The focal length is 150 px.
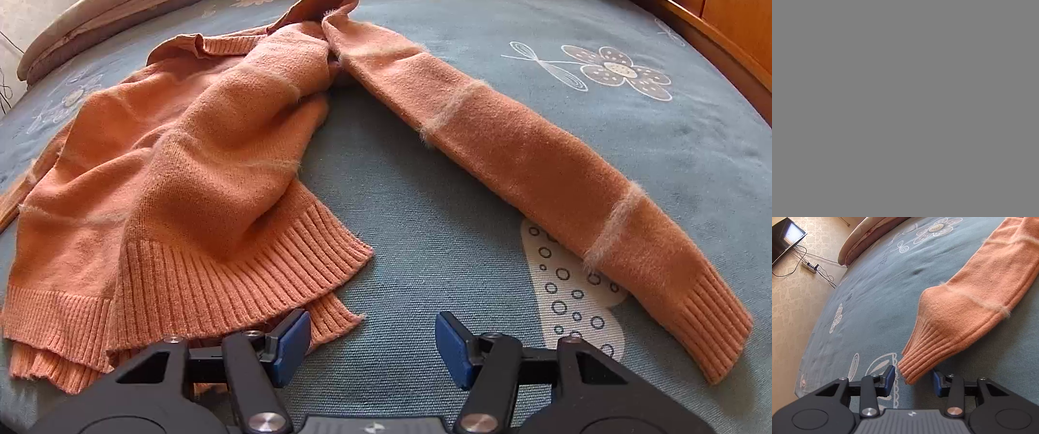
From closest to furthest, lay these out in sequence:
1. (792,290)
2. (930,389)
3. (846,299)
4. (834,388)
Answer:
(834,388), (930,389), (846,299), (792,290)

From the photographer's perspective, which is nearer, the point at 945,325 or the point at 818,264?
the point at 945,325

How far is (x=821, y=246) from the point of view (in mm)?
1398

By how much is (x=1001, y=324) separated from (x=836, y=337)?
427mm

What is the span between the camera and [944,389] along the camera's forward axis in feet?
0.302

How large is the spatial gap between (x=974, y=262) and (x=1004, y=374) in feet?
0.558

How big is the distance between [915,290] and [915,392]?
18.2cm

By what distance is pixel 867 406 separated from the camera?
0.062 m

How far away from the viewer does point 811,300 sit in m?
1.223

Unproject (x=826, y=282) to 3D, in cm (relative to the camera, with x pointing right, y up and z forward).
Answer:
(-87.7, 48.9, 139.8)

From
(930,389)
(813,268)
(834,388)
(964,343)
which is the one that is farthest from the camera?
(813,268)

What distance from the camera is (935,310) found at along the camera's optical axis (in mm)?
152

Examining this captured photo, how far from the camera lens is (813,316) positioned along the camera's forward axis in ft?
3.975

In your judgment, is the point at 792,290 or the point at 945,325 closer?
the point at 945,325

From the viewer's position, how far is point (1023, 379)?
0.096 metres

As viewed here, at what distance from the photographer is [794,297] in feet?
3.522

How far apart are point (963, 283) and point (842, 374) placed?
0.300m

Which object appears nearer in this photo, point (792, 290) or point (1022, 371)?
point (1022, 371)

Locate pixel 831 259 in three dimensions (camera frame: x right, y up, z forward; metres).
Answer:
(-0.911, 0.818, 1.507)

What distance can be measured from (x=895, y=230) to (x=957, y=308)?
0.801 m

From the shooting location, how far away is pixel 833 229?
1.579 metres

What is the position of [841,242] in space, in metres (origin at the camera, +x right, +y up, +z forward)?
(-0.914, 1.184, 1.669)

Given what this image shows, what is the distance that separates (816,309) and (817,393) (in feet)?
4.785
